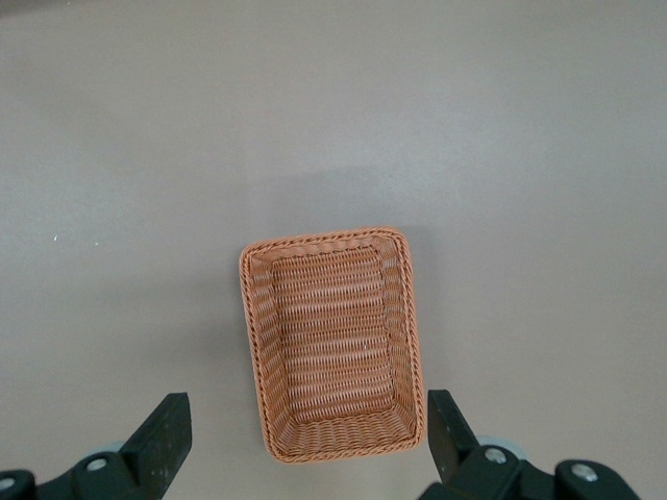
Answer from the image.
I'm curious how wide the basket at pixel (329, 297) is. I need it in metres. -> 0.241 metres
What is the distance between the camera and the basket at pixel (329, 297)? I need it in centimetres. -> 64.1 centimetres
